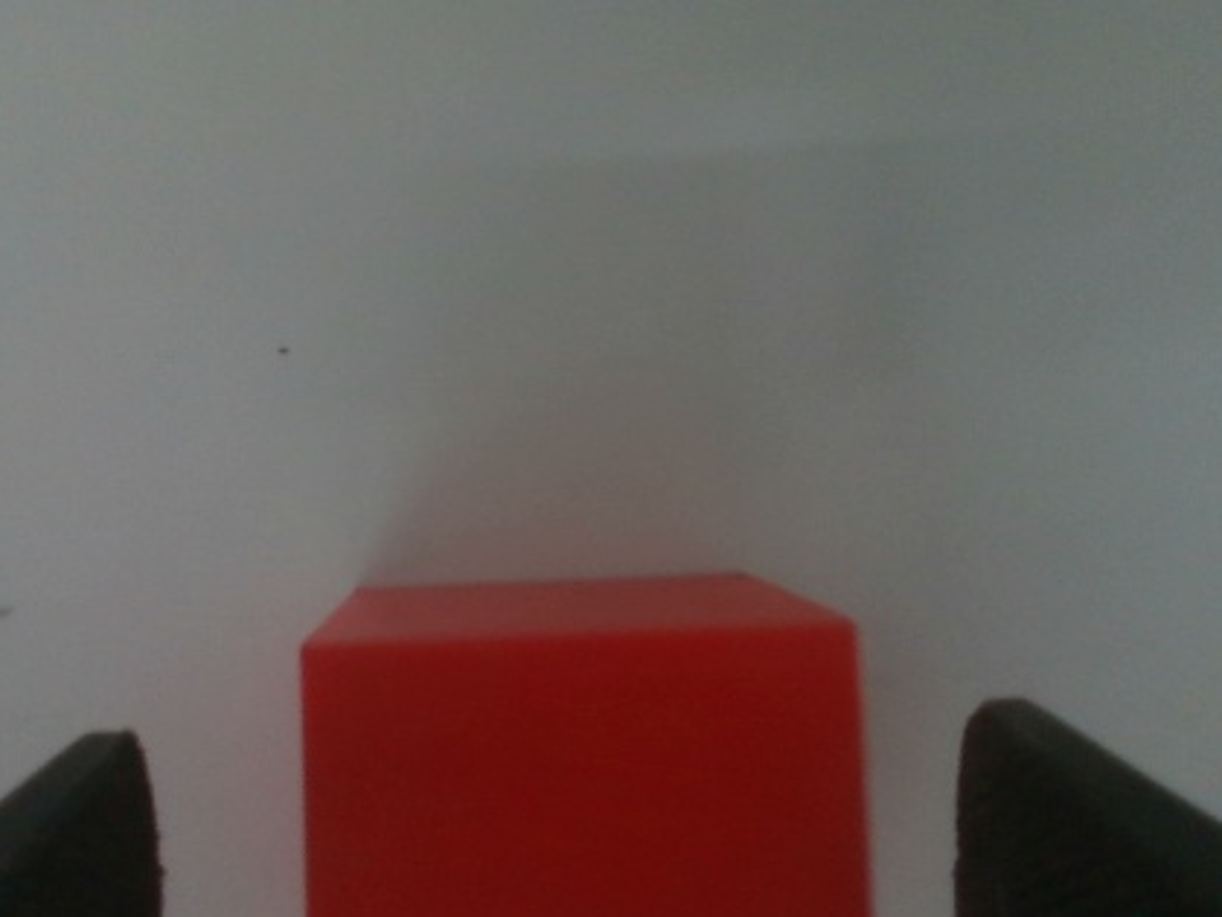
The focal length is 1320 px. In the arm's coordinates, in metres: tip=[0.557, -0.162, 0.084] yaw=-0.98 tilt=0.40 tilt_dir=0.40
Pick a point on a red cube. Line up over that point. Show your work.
Red cube: at (586, 784)
Where the gripper would land: (542, 758)
Offset right in the picture ~ 0.006 m
Offset up in the picture ~ -0.003 m
Picture right, in the arm's axes = (cos(yaw), sin(yaw)) = (cos(-0.98), sin(-0.98)) = (0.557, -0.830)
Picture up, in the arm's axes = (-sin(yaw), cos(yaw)) = (0.830, 0.557)
Move = offset right * picture right + offset up * picture up = 0.006 * (0.557, -0.830) + (-0.003) * (0.830, 0.557) = (0.001, -0.007) m
Target = tip + move = (0.557, -0.162) + (0.001, -0.007) = (0.558, -0.169) m
Length of the move = sqrt(0.001**2 + (-0.007)**2) = 0.007 m
Lined up already (within 0.02 m)? 0.007 < 0.02, so yes
